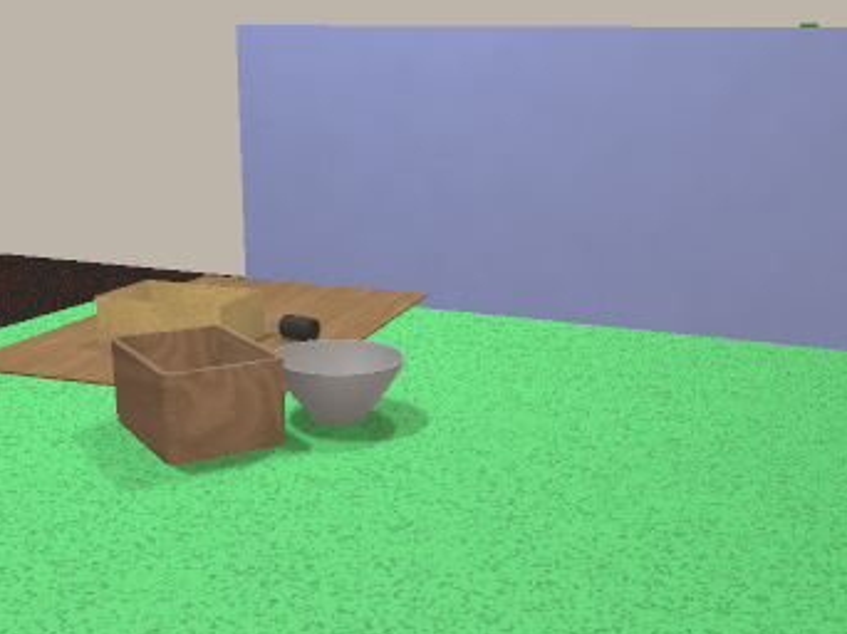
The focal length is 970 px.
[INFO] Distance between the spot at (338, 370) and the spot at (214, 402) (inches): 6.4
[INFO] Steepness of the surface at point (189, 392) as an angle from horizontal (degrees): 90
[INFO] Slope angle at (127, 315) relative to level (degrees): 90
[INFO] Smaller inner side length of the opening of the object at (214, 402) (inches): 3.3
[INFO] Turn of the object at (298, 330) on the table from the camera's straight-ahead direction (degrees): 60
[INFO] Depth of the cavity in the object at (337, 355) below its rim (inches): 1.8
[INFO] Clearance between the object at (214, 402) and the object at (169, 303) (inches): 5.2
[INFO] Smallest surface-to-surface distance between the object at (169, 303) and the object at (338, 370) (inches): 6.1
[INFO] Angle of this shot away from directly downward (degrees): 77
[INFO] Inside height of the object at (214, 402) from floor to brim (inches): 2.4
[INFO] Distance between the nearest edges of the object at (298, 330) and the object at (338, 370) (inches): 6.9
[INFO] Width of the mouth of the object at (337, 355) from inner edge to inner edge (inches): 4.2
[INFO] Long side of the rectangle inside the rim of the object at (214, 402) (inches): 4.6
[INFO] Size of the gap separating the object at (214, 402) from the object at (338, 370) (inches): 0.3
